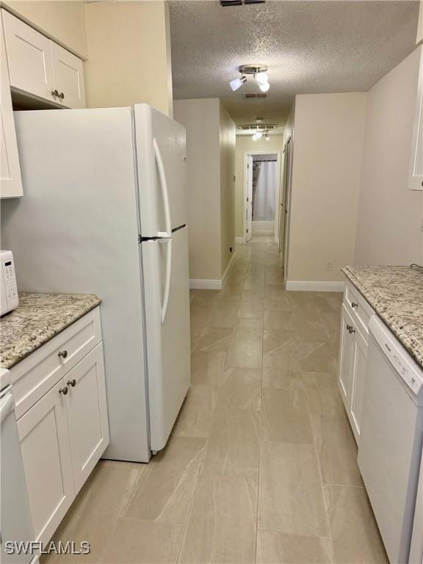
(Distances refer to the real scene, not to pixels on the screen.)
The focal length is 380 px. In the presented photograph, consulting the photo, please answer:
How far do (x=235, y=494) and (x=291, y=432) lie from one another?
599 mm

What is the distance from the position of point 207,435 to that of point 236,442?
0.18 m

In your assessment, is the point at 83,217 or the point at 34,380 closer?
the point at 34,380

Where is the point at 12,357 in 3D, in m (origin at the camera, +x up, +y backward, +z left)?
(-0.24, -1.19, 0.63)

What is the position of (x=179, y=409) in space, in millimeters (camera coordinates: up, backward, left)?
(-807, -2404, 202)

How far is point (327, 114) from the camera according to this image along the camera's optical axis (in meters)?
4.61

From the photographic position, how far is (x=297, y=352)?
11.0ft

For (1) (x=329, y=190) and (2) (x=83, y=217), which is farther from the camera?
(1) (x=329, y=190)

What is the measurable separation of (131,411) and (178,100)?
13.5ft

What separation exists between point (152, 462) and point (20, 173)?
1.59m

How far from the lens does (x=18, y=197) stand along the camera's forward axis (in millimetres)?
1729

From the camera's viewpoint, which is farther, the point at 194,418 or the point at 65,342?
the point at 194,418

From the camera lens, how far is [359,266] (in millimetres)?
2406

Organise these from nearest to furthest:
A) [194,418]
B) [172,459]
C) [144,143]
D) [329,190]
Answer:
[144,143] < [172,459] < [194,418] < [329,190]

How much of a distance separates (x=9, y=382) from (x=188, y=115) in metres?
4.48

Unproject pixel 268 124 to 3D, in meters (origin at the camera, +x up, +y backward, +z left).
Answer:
(2.90, -6.99, -1.05)

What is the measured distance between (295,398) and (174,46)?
2.74 m

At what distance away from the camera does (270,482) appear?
75.0 inches

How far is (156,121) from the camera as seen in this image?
67.4 inches

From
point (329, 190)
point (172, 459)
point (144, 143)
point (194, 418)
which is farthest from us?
point (329, 190)

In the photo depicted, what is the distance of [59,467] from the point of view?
151 cm

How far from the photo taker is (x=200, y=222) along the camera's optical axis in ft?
16.9

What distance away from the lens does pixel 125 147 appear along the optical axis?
1649 mm
